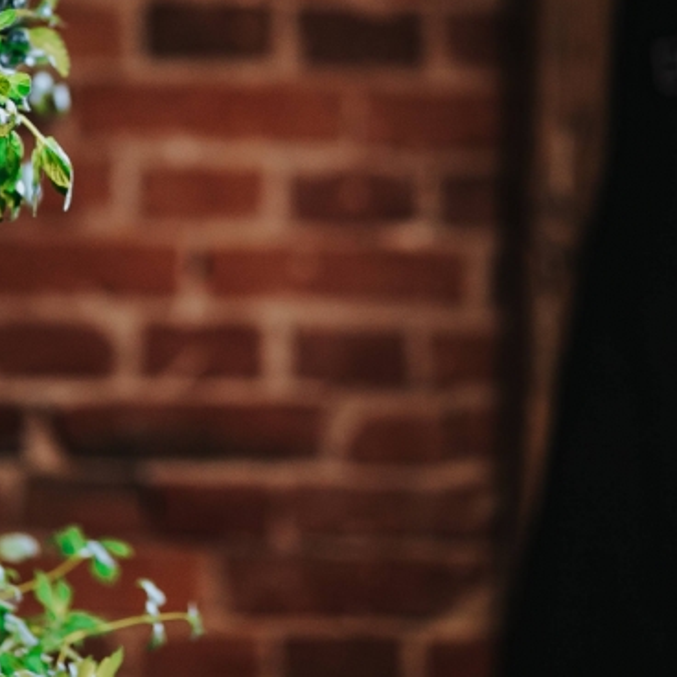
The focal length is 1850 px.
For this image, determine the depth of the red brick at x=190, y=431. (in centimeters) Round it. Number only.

154

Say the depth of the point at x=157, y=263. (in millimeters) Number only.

1538

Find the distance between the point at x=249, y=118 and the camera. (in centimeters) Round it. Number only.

155

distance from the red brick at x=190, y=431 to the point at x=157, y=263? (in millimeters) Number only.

143

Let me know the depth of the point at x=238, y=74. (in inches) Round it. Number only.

61

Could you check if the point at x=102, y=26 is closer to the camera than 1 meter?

no

